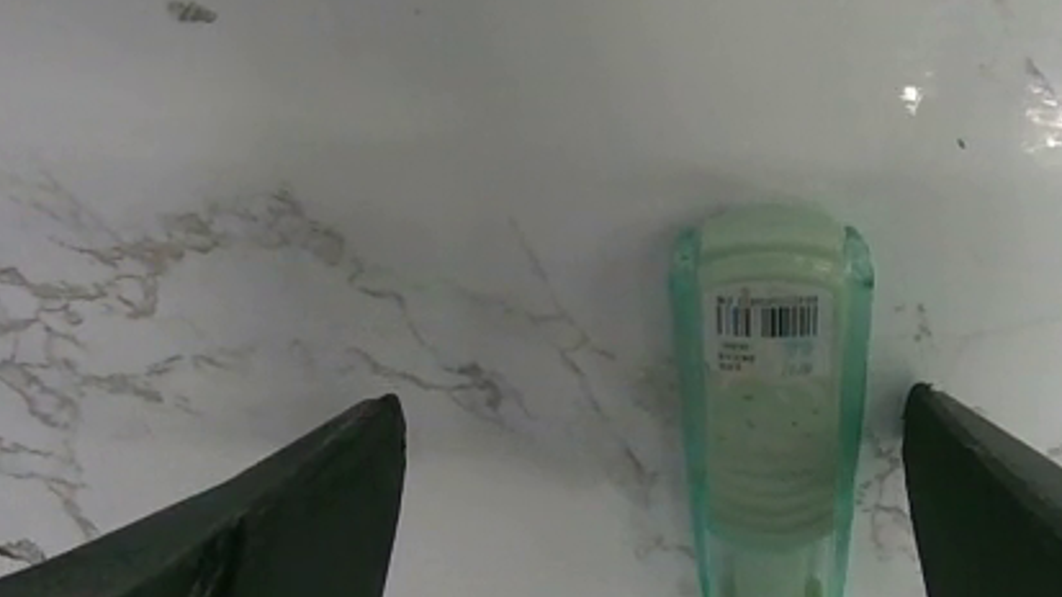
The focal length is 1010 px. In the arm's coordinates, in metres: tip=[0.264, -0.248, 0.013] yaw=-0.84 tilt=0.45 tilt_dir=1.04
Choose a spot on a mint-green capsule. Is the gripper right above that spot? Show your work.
Mint-green capsule: pixel (772, 451)
Going straight down, the gripper lands at: (657, 393)
Error right in the image ≈ 0.018 m
Error up in the image ≈ 0.000 m
Image right, in the arm's axes = (cos(yaw), sin(yaw)) = (cos(-0.84), sin(-0.84)) = (0.667, -0.745)
Image up, in the arm's axes = (-sin(yaw), cos(yaw)) = (0.745, 0.667)
Move = error right × image right + error up × image up = 0.018 × (0.667, -0.745) + 0.000 × (0.745, 0.667) = (0.012, -0.013) m
Target = tip + move = (0.264, -0.248) + (0.012, -0.013) = (0.276, -0.261) m
Length of the move = √(0.012² + (-0.013)²) = 0.018 m
Lined up (within 0.02 m)? 0.018 < 0.02, so yes
